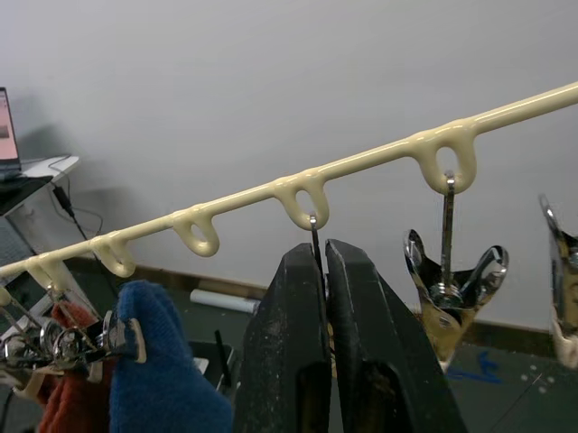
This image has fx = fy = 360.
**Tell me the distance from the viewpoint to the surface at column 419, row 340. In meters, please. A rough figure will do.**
0.07 m

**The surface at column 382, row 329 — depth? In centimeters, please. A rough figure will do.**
6 cm

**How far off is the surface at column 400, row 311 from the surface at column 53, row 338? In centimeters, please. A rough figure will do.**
15 cm

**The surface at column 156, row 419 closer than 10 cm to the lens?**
no

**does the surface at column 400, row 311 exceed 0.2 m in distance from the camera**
no

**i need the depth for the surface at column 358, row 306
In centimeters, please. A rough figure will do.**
7 cm

